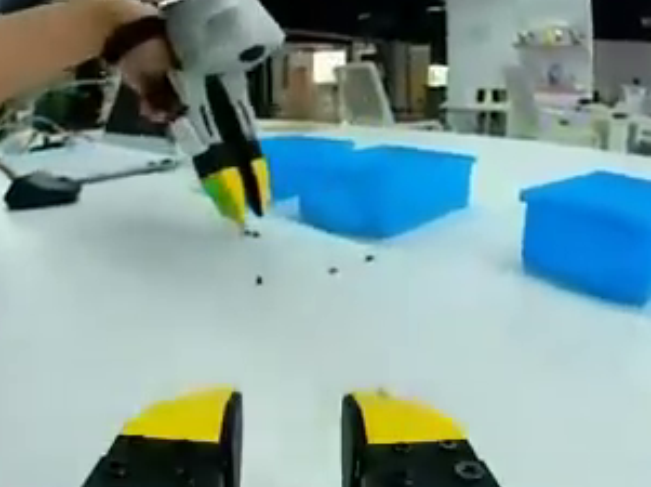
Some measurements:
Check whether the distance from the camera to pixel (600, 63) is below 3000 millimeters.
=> No
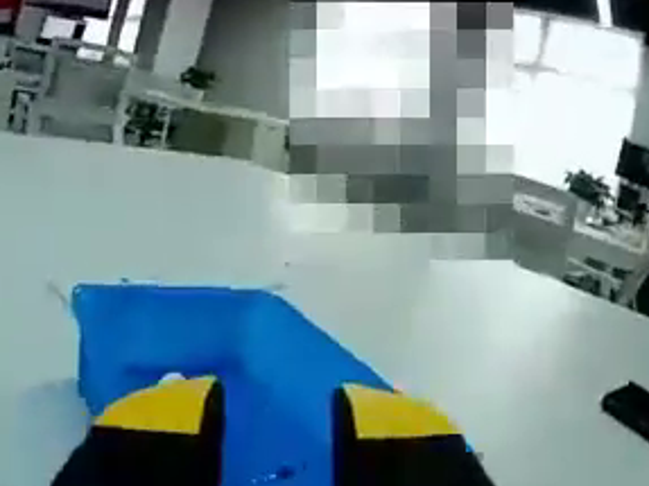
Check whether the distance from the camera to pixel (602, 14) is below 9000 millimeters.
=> Yes
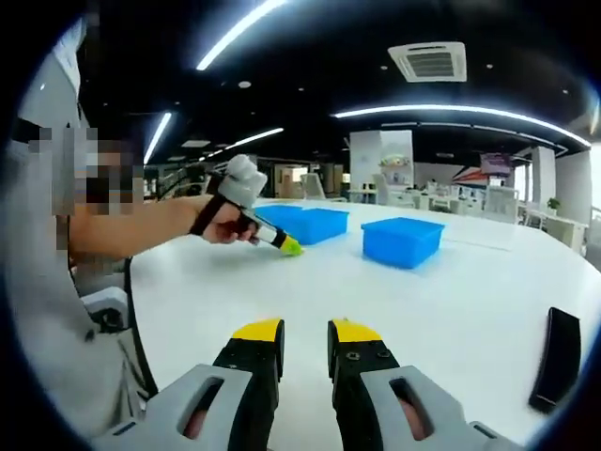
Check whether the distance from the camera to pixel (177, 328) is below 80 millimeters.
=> No
